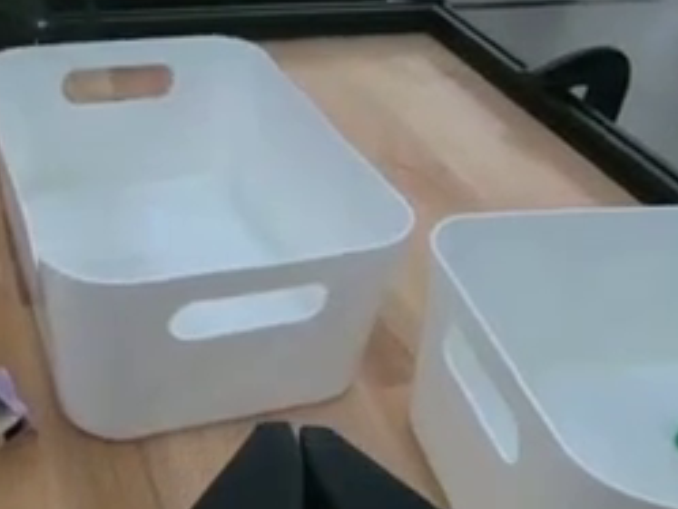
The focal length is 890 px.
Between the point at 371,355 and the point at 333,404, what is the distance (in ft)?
0.126

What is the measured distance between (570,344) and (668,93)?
2900mm

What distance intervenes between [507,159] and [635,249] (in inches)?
8.19

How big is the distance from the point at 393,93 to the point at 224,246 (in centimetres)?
23.9

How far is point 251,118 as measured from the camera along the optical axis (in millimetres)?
455

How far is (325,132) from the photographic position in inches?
15.32

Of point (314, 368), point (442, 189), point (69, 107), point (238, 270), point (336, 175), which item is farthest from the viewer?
point (442, 189)

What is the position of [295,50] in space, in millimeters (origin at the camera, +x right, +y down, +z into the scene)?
(-35, -153, 684)

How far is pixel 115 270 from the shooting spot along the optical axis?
1.356 ft

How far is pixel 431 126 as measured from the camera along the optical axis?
598 millimetres

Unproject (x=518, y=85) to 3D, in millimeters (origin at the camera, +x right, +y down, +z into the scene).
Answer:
(121, -116, 648)

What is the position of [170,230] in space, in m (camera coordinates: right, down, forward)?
(-0.086, -0.012, 0.448)

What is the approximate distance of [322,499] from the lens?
84 millimetres

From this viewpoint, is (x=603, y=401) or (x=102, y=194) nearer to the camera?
(x=603, y=401)

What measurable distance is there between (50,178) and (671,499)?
31.8 cm

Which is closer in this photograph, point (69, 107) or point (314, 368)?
point (314, 368)

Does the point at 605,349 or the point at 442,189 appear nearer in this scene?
the point at 605,349

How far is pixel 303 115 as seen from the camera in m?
0.407

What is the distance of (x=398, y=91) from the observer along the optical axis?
64.0cm

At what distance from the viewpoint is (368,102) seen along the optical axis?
62.1 centimetres

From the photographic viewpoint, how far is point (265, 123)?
1.458 feet

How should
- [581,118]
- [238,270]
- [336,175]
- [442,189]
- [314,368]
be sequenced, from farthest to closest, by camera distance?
[581,118], [442,189], [336,175], [314,368], [238,270]

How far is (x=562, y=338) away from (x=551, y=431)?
0.140m
